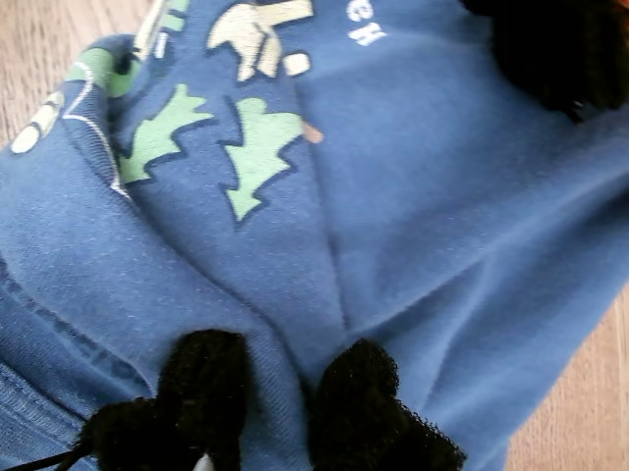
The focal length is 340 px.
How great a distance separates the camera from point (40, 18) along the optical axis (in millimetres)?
129

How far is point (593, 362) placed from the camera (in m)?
0.173

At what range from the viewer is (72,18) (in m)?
0.131

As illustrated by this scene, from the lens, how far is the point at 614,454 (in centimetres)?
18.2

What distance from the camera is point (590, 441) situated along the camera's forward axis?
178mm

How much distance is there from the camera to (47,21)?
0.129 m

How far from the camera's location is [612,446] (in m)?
0.181

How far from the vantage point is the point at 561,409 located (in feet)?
0.569
